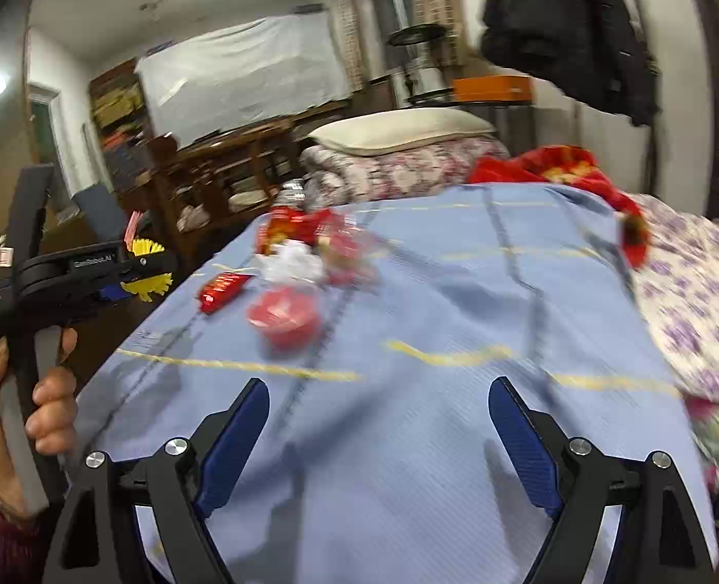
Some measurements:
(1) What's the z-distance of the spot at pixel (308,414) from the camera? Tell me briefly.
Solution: Looks like 169 millimetres.
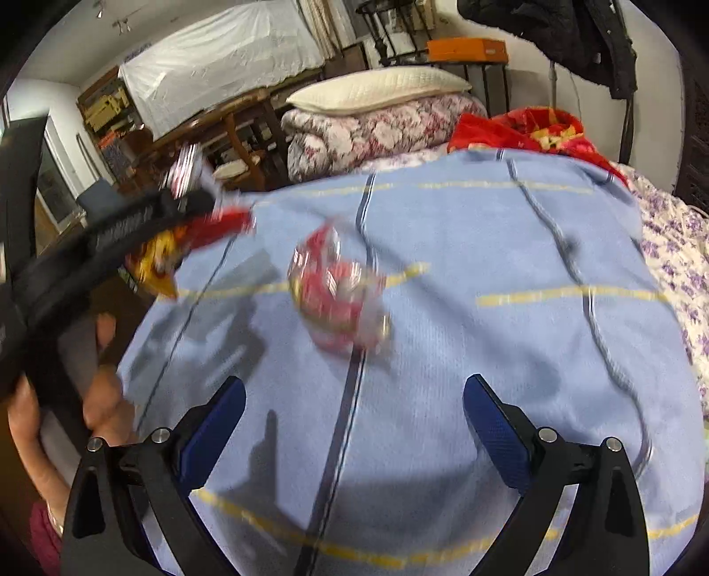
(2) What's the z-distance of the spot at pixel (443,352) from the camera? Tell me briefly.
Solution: Looks like 132 millimetres.
